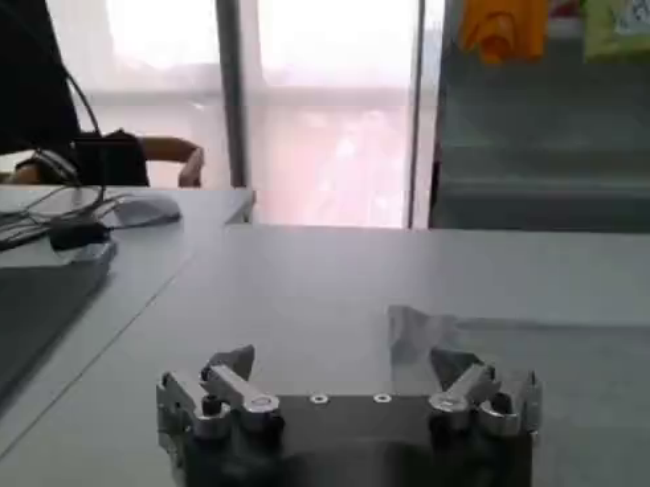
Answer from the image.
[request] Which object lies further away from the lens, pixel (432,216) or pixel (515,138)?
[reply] Pixel (515,138).
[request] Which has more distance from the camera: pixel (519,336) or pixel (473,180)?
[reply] Pixel (473,180).
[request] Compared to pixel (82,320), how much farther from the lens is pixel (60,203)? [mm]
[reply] 352mm.
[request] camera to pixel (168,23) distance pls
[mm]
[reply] 1657mm.
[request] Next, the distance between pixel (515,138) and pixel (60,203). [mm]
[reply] 1289mm.
